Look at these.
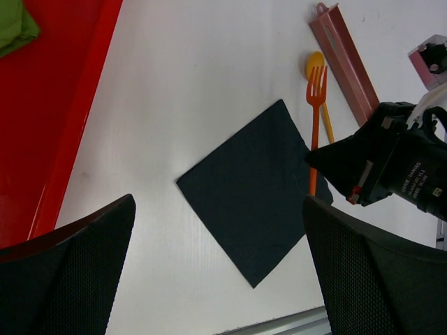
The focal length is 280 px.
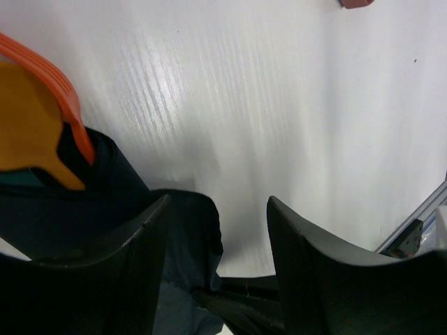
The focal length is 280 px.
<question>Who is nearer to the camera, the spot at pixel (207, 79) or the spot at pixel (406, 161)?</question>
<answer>the spot at pixel (207, 79)</answer>
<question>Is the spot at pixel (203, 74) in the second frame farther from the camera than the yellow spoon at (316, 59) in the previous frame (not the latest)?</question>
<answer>no</answer>
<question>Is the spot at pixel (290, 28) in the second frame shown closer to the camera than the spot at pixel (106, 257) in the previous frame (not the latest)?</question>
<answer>no</answer>
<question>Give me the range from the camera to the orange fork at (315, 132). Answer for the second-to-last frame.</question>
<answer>0.402 meters</answer>
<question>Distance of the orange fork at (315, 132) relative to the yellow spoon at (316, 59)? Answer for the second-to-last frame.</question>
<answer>0.112 meters</answer>
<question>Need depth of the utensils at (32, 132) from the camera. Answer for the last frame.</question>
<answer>0.113 meters</answer>
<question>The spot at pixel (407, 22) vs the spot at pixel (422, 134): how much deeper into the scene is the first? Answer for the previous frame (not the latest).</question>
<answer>0.284 meters</answer>
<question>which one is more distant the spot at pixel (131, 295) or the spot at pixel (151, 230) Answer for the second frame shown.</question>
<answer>the spot at pixel (151, 230)</answer>
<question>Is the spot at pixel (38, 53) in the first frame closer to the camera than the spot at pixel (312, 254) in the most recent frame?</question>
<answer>no</answer>
